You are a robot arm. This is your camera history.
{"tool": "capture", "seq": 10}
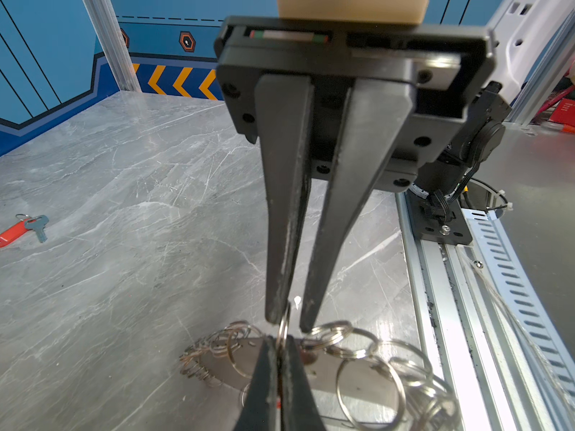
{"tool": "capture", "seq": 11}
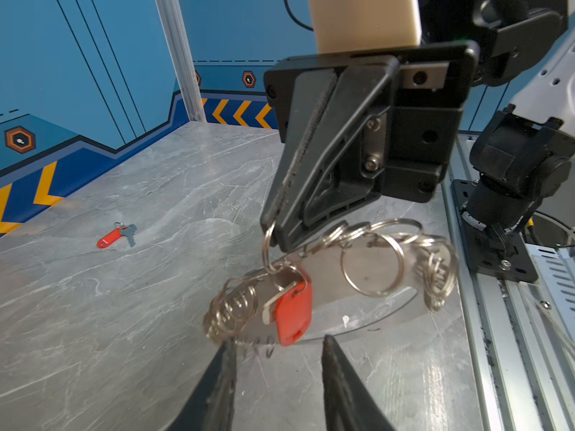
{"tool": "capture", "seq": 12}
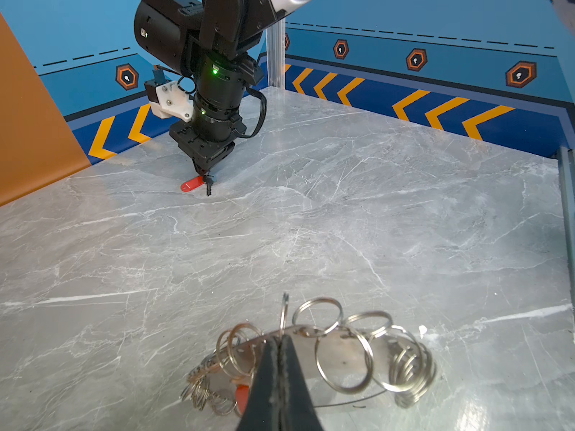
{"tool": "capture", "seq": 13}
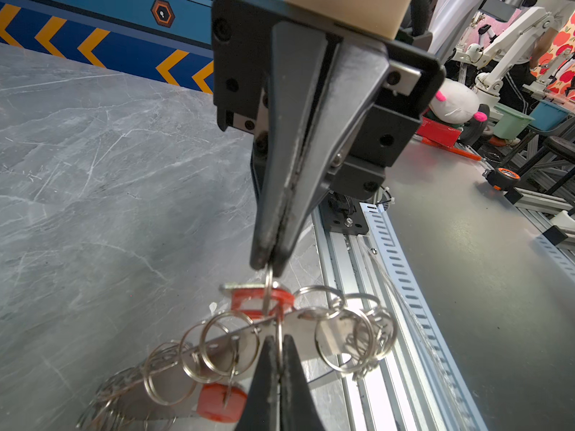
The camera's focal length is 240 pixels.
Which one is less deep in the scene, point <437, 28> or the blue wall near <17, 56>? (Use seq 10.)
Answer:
Point <437, 28> is in front.
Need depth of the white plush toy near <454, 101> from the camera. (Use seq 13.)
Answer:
It's 59.4cm away.
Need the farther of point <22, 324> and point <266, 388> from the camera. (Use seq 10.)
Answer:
Point <22, 324> is further away.
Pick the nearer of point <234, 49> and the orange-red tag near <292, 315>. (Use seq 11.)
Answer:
The orange-red tag near <292, 315> is in front.
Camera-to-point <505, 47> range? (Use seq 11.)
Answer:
Maybe 16.4cm.
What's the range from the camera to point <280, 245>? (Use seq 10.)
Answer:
Roughly 8.1cm.
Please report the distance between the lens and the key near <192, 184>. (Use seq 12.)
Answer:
Somewhere near 40.5cm.
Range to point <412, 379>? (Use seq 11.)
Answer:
I'd say 23.7cm.
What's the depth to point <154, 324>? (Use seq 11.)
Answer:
Roughly 28.2cm.
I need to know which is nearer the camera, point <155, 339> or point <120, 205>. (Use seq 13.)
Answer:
That would be point <155, 339>.
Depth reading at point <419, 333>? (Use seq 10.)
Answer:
Around 24.9cm.
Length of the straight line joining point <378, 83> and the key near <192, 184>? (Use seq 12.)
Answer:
Around 54.4cm, point to point.
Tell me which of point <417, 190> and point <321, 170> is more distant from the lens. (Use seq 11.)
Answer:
Point <417, 190> lies farther out.
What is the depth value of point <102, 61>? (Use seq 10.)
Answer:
63.1cm.
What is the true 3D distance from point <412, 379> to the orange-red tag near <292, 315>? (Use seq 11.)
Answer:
I'd say 20.2cm.
